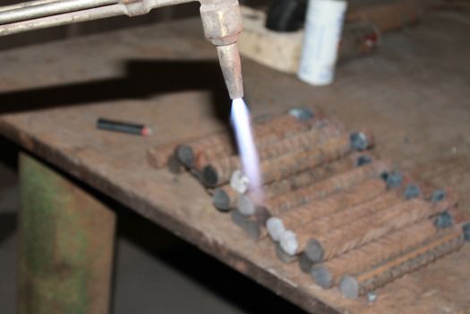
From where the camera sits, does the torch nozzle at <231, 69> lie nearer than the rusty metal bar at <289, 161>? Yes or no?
yes

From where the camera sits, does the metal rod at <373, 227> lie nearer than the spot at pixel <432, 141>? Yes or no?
yes

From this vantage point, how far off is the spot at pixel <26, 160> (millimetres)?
about 1628 millimetres

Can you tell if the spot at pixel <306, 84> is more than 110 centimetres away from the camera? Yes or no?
yes

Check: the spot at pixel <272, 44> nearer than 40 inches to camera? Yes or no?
no

